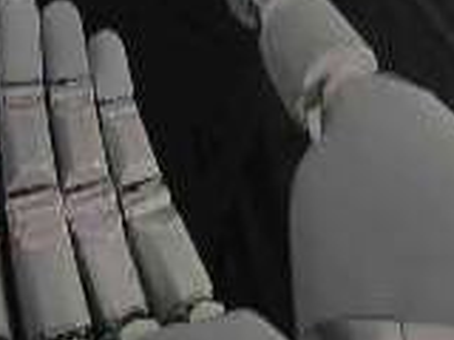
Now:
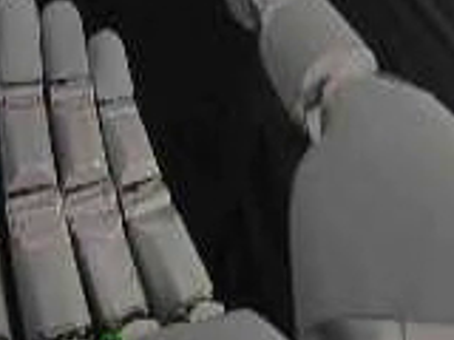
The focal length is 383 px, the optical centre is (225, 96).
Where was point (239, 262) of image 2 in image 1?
[239, 261]
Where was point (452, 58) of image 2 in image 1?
[451, 57]
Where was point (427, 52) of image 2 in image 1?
[425, 51]
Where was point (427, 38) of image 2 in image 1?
[425, 37]
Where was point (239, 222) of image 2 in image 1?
[239, 222]
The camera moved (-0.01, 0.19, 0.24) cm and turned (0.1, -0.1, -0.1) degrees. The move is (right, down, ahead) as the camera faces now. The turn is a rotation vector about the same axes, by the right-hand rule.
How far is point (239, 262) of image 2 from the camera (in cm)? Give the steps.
Same point in image 1: (239, 261)
Lens distortion: too large to triangulate
Depth by eye: about 57.1 cm
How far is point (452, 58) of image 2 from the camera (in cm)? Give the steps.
Same point in image 1: (451, 57)
Lens distortion: too large to triangulate
Depth by eye: about 100.7 cm
